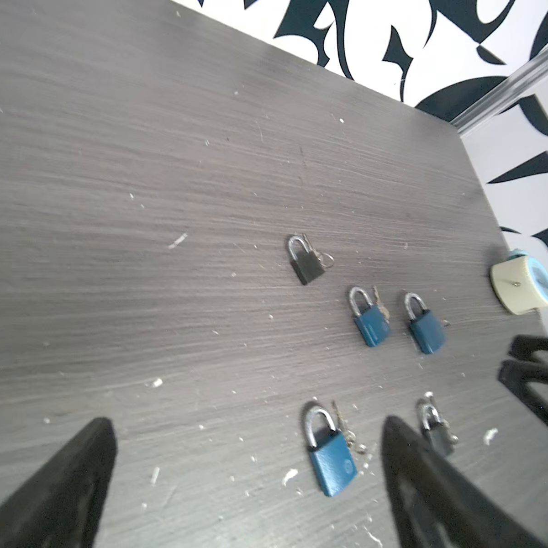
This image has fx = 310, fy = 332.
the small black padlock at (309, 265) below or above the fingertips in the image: Above.
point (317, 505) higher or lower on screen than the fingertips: Lower.
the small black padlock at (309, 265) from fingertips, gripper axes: Right by 8 cm / down by 7 cm / forward by 24 cm.
